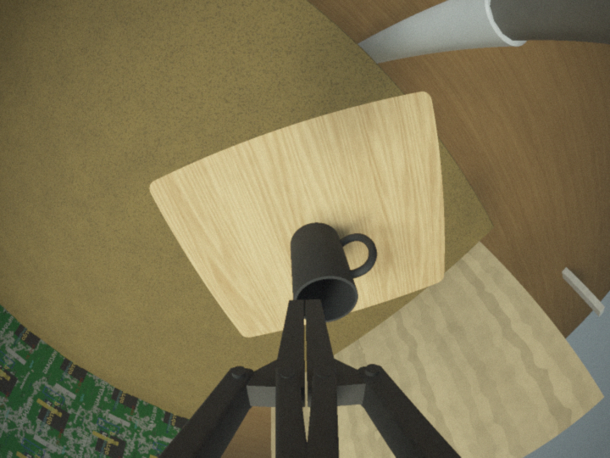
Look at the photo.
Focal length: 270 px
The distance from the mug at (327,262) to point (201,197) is 17 cm.
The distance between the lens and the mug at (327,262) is 27 cm.
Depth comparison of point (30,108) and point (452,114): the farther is point (452,114).
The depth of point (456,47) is 32 cm.
